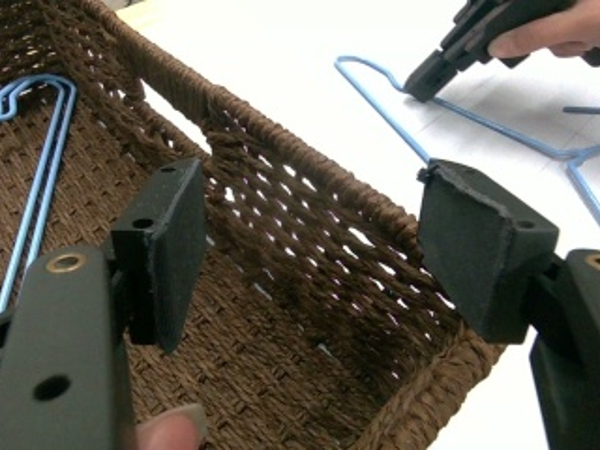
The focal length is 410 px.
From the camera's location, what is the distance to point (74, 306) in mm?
63

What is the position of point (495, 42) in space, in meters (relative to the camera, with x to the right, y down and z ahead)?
(0.141, -0.132, 0.296)

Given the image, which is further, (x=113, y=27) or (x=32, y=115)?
(x=32, y=115)

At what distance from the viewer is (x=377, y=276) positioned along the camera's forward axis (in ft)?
0.508

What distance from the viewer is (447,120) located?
35.1cm

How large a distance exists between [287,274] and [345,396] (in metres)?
0.069

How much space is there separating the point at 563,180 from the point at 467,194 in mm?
276

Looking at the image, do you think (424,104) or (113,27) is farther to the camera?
(424,104)

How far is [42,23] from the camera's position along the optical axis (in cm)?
31.0

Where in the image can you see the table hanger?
(490, 128)

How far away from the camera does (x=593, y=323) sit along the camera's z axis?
0.062 meters

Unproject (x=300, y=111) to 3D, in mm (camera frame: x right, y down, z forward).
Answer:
(1, -98, 349)

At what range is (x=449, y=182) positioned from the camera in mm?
100

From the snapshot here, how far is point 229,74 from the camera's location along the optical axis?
0.378 meters

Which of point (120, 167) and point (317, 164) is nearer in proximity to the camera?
point (317, 164)

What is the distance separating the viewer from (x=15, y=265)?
237mm

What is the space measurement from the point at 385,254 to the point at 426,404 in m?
0.057

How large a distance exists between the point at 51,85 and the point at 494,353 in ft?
1.250
